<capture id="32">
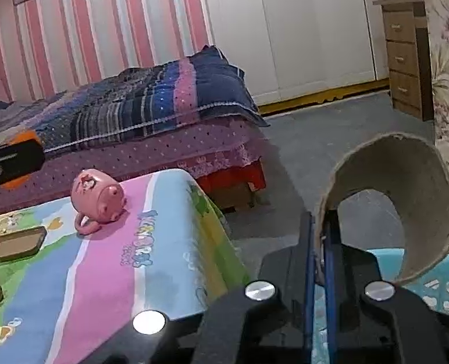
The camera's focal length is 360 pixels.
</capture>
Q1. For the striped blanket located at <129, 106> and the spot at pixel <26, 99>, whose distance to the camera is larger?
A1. The spot at pixel <26, 99>.

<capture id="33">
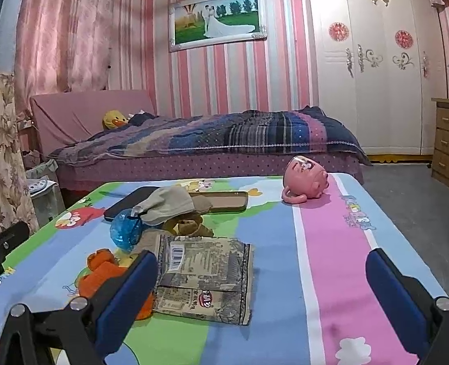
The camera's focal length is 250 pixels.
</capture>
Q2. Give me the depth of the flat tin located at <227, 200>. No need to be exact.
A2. 0.5 m.

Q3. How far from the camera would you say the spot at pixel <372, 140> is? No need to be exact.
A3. 2.3 m.

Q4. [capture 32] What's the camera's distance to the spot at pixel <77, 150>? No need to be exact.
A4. 1.3 m.

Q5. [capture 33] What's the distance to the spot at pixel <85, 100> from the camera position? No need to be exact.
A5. 2.2 m.

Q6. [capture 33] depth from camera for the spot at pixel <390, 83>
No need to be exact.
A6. 2.0 m.

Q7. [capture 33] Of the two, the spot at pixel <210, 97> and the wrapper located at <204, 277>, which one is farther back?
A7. The spot at pixel <210, 97>.

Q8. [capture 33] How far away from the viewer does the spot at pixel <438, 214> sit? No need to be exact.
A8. 1.1 m.

